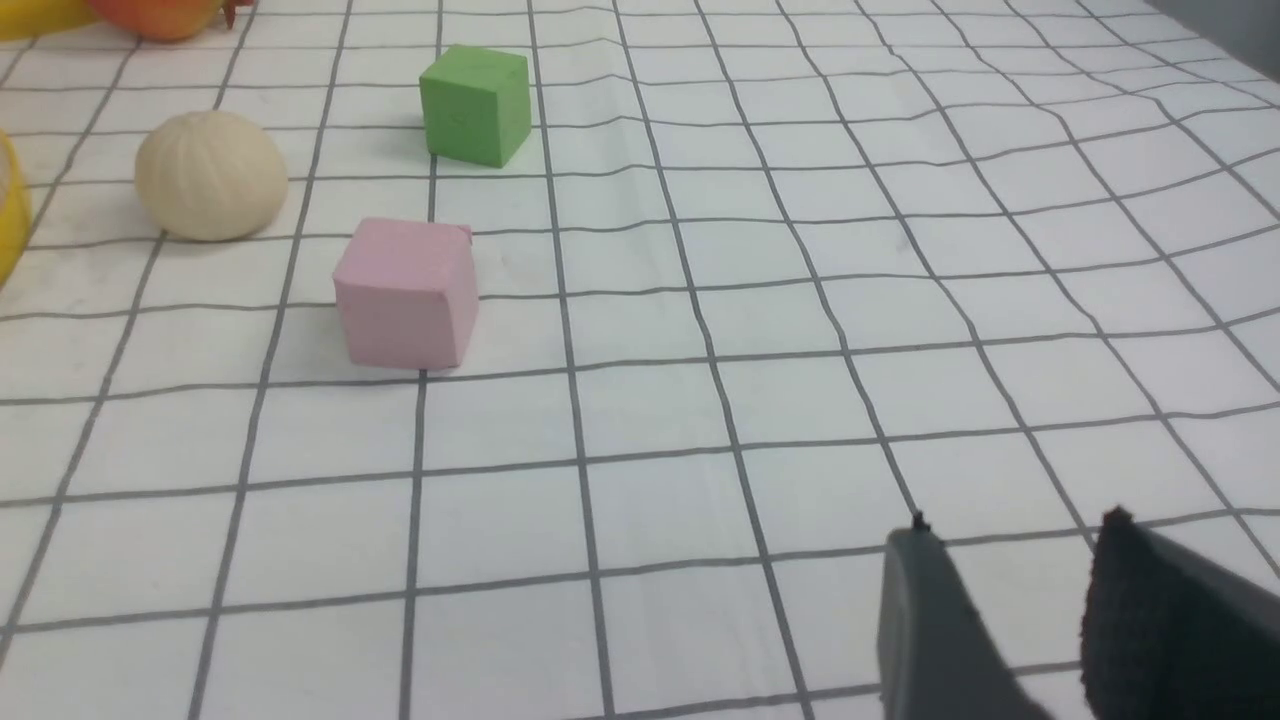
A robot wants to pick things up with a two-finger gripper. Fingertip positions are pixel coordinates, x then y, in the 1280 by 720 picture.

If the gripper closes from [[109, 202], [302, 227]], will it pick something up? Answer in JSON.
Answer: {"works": true}

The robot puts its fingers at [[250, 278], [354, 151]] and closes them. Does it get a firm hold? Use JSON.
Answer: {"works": false, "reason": "misses"}

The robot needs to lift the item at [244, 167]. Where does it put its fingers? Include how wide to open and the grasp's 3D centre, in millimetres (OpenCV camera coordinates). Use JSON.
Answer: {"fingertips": [[127, 235], [305, 168]], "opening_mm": 70, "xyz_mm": [-167, -67, 348]}

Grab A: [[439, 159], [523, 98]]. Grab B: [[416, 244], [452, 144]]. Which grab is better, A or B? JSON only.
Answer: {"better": "A", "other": "finger_hits_object"}

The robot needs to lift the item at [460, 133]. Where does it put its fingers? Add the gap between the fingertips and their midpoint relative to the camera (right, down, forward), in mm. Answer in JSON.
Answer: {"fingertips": [[392, 149], [566, 114]], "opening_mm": 79, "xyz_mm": [-77, -107, 396]}

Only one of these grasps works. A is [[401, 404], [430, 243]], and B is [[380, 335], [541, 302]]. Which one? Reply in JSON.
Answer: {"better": "A", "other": "finger_hits_object"}

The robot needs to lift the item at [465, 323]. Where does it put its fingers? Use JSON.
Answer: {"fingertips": [[326, 310], [503, 320]]}

